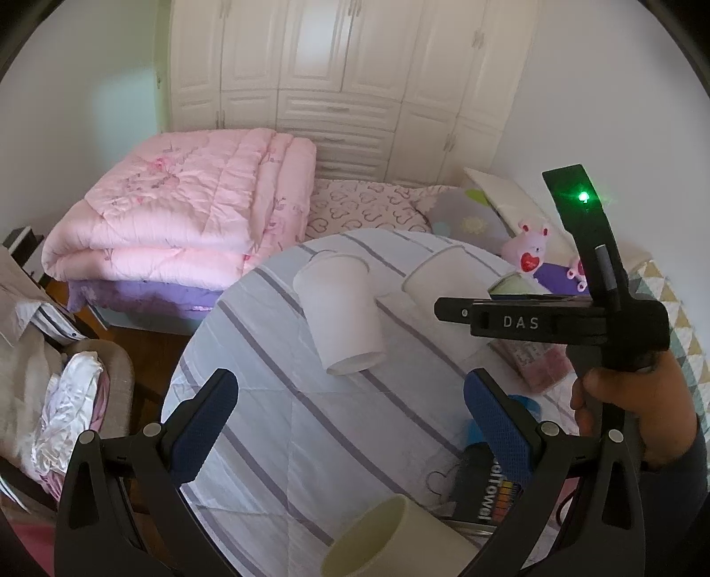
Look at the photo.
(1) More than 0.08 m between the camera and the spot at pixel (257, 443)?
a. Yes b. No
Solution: a.
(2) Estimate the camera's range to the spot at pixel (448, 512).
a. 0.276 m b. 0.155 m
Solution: b.
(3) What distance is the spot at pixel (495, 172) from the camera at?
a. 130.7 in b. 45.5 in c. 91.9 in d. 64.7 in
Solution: d.
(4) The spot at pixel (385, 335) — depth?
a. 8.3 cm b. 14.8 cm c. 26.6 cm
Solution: c.
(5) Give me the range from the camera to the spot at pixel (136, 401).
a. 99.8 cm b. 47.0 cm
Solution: b.
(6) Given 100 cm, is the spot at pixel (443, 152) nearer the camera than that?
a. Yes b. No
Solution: b.
